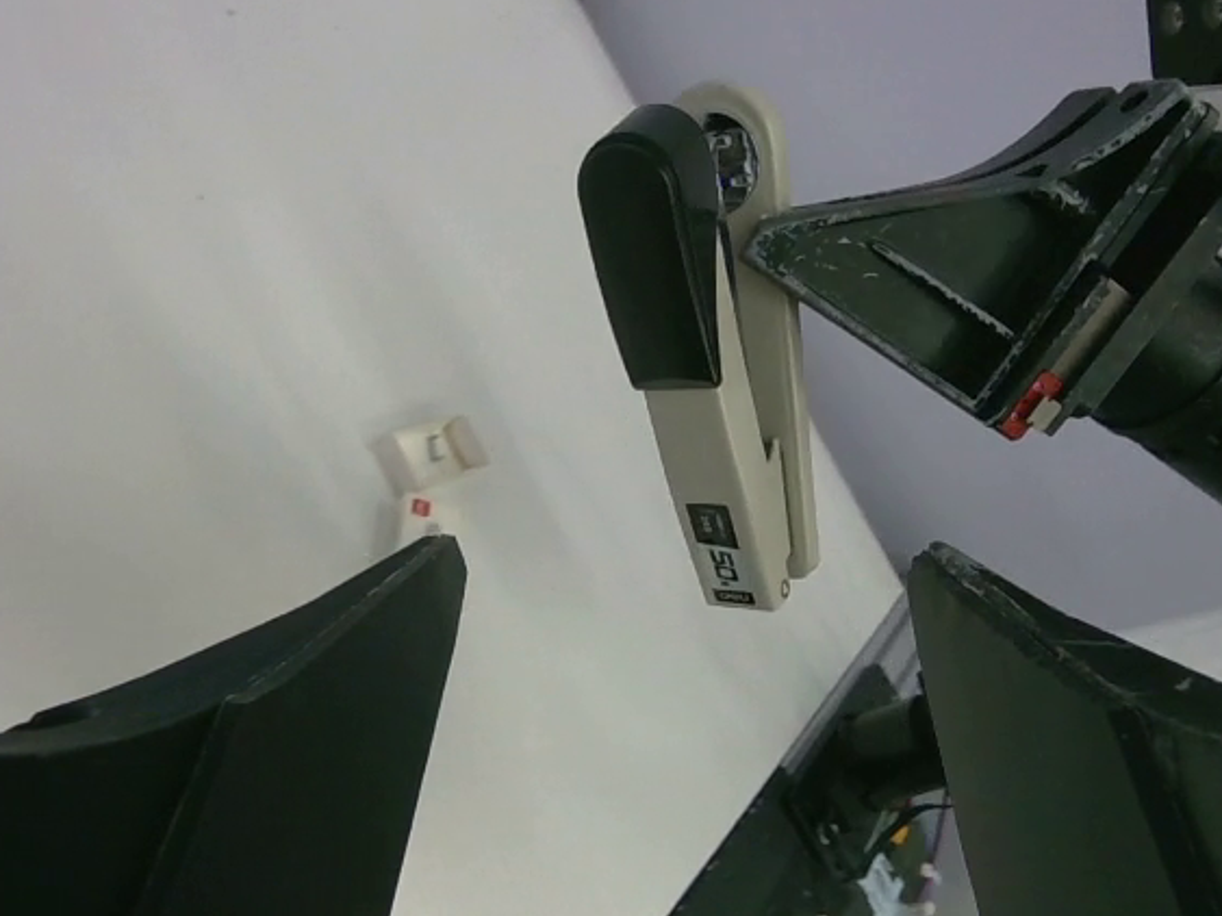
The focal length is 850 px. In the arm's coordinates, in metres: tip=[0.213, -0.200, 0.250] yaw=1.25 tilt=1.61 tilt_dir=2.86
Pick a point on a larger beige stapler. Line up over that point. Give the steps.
Larger beige stapler: at (719, 365)
Where the gripper would land: (157, 858)
Error right in the picture ≈ 0.020 m
Error up in the picture ≈ 0.074 m
Picture right, in the arm's axes = (cos(yaw), sin(yaw)) = (cos(1.25), sin(1.25)) = (0.315, 0.949)
Picture up, in the arm's axes = (-sin(yaw), cos(yaw)) = (-0.949, 0.315)
Move = error right × picture right + error up × picture up = 0.020 × (0.315, 0.949) + 0.074 × (-0.949, 0.315) = (-0.064, 0.042) m
Goal = tip + move = (0.213, -0.200) + (-0.064, 0.042) = (0.149, -0.158) m
Length of the move = √((-0.064)² + 0.042²) = 0.077 m
Lined up already (within 0.02 m)? 0.077 ≥ 0.02, so no
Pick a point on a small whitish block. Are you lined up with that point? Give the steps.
Small whitish block: at (430, 459)
Where the gripper would land: (157, 858)
Error right in the picture ≈ 0.050 m
Error up in the picture ≈ 0.206 m
Picture right, in the arm's axes = (cos(yaw), sin(yaw)) = (cos(1.25), sin(1.25)) = (0.315, 0.949)
Picture up, in the arm's axes = (-sin(yaw), cos(yaw)) = (-0.949, 0.315)
Move = error right × picture right + error up × picture up = 0.050 × (0.315, 0.949) + 0.206 × (-0.949, 0.315) = (-0.180, 0.112) m
Goal = tip + move = (0.213, -0.200) + (-0.180, 0.112) = (0.033, -0.088) m
Length of the move = √((-0.180)² + 0.112²) = 0.212 m
Lined up (within 0.02 m)? 0.212 ≥ 0.02, so no
